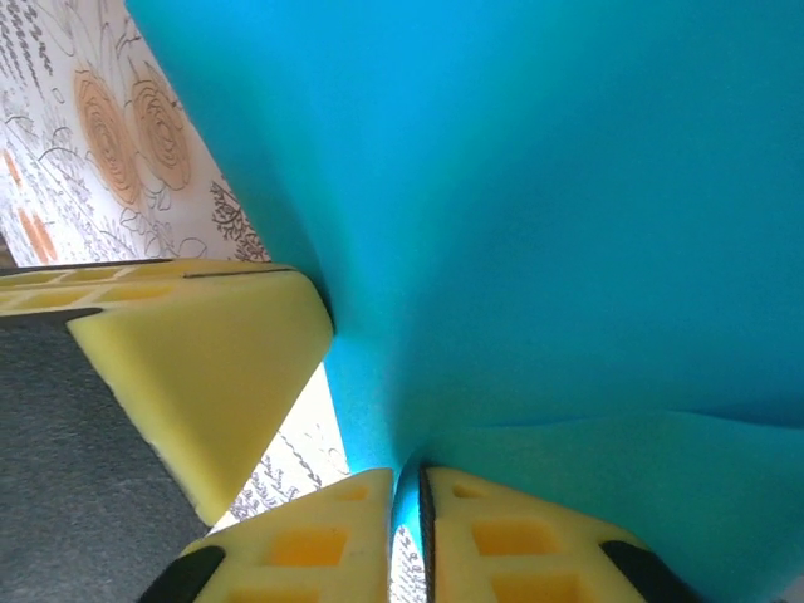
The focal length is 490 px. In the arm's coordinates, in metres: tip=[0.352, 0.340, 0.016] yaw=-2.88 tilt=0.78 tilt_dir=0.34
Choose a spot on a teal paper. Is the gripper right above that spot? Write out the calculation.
Teal paper: at (537, 201)
Where the gripper would land: (418, 482)
Offset right in the picture: about 0.019 m
Offset up in the picture: about 0.059 m
Picture right, in the arm's axes = (cos(yaw), sin(yaw)) = (cos(-2.88), sin(-2.88)) = (-0.966, -0.259)
Picture up, in the arm's axes = (-sin(yaw), cos(yaw)) = (0.259, -0.966)
Move = offset right * picture right + offset up * picture up = 0.019 * (-0.966, -0.259) + 0.059 * (0.259, -0.966) = (-0.003, -0.062) m
New position = tip + move = (0.352, 0.340) + (-0.003, -0.062) = (0.349, 0.278) m
Length of the move = sqrt((-0.003)^2 + (-0.062)^2) = 0.062 m
Lined up (within 0.02 m)? 0.062 >= 0.02, so no
